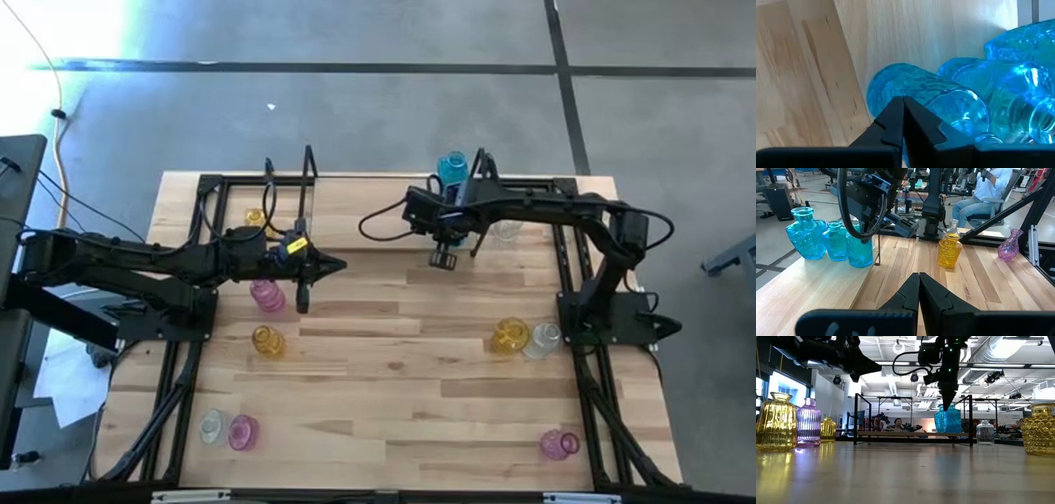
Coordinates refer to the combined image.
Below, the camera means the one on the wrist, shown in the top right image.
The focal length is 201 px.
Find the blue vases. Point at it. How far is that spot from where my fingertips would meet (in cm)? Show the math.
Where the fingertips would meet: pixel (905, 104), depth: about 10.9 cm
Blue vases: pixel (931, 98), depth: about 12.1 cm
Forward = object depth - fingertip depth = 12.1 - 10.9 = 1.2 cm
Right of the fingertips: about 1.7 cm
Down from the fingertips: about -0.2 cm
Straight-line distance = sqrt(forward^2 + right^2 + down^2) = sqrt(1.2^2 + 1.7^2 + (-0.2)^2) = 2.1 cm
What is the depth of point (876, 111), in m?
0.172
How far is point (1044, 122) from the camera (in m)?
0.131
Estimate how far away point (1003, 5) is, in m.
0.222
